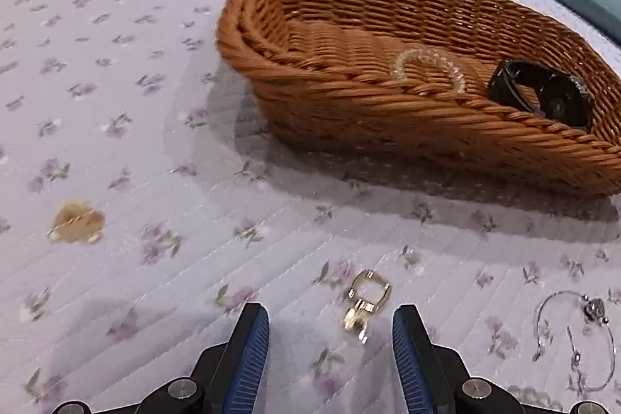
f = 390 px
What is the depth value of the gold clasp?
14.4cm
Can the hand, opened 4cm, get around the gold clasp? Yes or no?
yes
